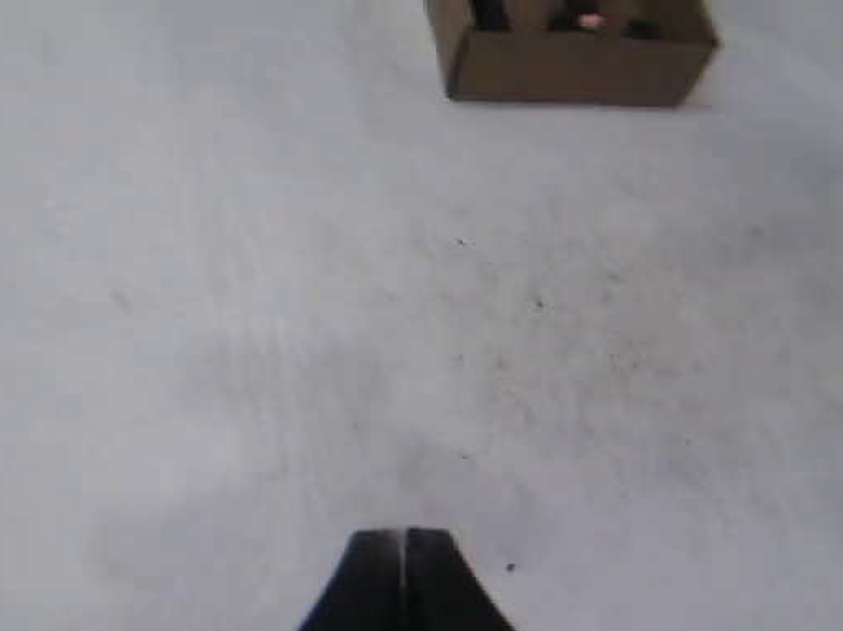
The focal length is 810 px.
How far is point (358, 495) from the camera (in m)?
0.365
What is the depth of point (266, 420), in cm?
37.5
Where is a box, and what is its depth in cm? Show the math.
Position in the image: (568, 68)
Opposite edges: (437, 54), (714, 54)
Apparent span = 714 - 437 = 277 px
True span ≈ 16.6 cm
Depth = focal length * true span / apparent span = 810 * 16.6 / 277 = 48.5 cm
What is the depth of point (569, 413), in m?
0.400
